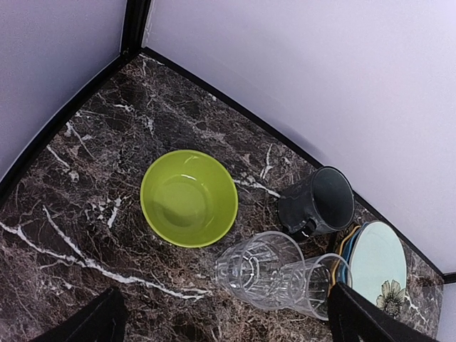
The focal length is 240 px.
Can you confirm the flower lies to the right of the end effector? Yep.
Can you confirm the lime-green bowl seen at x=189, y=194 lies to the right of the end effector? Nope.
How far does the TCP still need to travel forward to reach the level of the lime-green bowl? I need it in meters. Just the number. 0.207
how far forward must the claw go to be level with the flower
I need it in meters. Just the number. 0.147
